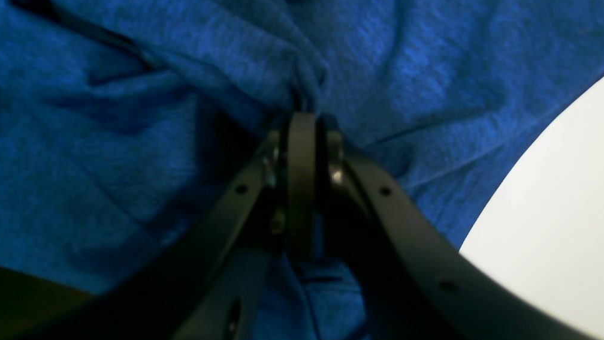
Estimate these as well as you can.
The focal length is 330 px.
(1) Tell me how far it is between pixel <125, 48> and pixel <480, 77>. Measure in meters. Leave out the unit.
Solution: 0.133
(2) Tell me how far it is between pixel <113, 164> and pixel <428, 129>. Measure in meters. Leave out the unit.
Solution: 0.122
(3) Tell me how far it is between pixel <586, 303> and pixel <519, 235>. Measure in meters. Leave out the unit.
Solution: 0.077
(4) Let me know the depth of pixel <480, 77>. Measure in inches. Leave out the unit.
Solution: 4.9
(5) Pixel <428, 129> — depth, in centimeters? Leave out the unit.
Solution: 12.7
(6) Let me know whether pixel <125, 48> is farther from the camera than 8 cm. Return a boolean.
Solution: True
